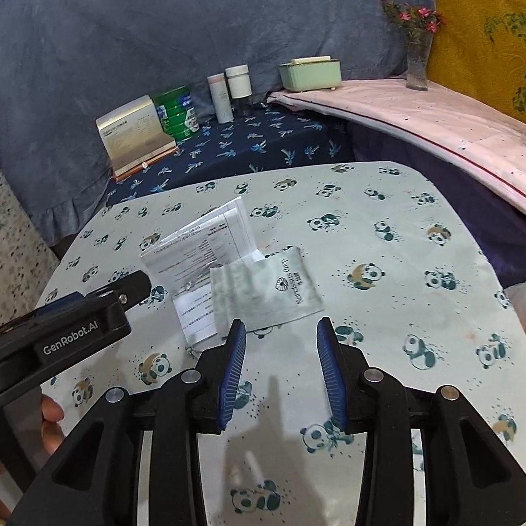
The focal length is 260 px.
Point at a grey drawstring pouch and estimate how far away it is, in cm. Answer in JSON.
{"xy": [273, 291], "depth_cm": 24.3}
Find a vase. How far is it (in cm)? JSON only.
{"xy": [415, 67], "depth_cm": 71.6}
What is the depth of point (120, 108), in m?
0.628
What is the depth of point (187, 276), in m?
0.255
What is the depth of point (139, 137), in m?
0.701
